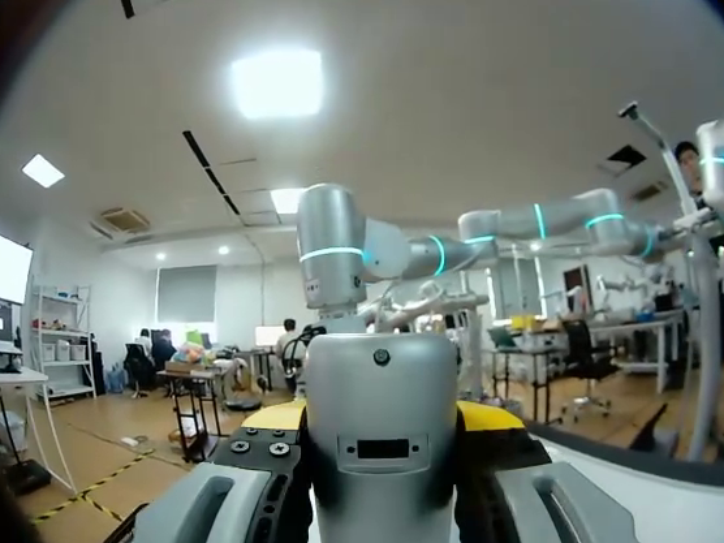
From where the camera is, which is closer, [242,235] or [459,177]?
[459,177]

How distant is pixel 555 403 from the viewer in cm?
216.2

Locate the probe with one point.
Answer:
(382, 445)

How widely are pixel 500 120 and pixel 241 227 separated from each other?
11.912 ft

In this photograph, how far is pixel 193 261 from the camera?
451.4cm

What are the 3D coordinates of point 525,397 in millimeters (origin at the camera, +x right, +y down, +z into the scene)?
(1818, 1419, 2471)

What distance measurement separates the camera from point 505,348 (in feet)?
7.08

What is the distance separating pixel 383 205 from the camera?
3655 millimetres

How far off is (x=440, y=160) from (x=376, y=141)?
749 mm

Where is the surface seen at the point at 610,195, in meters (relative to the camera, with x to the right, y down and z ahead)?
(0.650, -0.217, 0.492)

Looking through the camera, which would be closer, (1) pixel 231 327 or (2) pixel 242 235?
(2) pixel 242 235

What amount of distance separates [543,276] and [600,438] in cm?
401.2

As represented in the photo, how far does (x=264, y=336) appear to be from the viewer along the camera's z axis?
4.45 meters

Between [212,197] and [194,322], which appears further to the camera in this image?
[194,322]

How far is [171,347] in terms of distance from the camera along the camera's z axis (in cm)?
396.2

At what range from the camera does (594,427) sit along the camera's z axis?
1322mm

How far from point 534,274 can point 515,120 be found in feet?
11.91

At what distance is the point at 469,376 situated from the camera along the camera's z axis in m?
2.12
